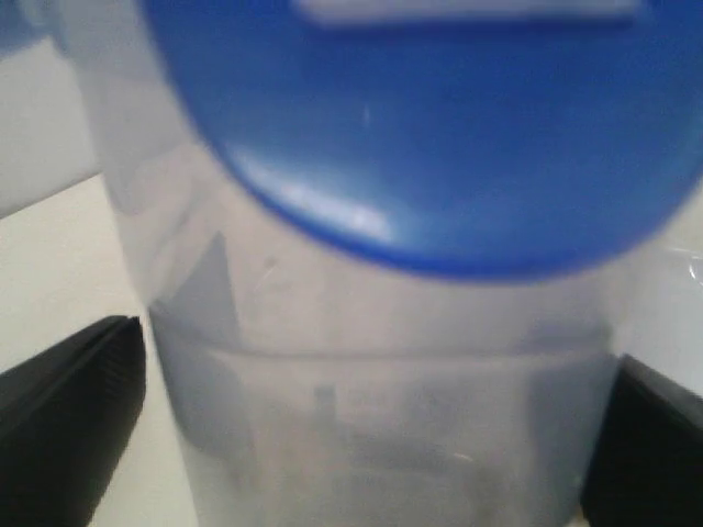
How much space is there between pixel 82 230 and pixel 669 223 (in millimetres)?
395

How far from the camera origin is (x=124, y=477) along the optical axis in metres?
0.200

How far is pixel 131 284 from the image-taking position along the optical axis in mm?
314

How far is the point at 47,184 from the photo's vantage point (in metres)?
0.451

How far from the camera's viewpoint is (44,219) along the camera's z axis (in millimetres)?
399

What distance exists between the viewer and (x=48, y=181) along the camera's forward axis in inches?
17.79

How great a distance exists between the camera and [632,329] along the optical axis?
0.261m

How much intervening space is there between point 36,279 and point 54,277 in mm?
10

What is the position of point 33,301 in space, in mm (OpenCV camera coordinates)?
(-175, 34, 302)

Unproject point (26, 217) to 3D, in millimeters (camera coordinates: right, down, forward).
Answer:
(-237, -16, 401)

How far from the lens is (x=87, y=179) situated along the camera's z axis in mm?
483

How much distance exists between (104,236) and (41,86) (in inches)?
6.18

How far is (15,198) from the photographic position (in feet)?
1.399
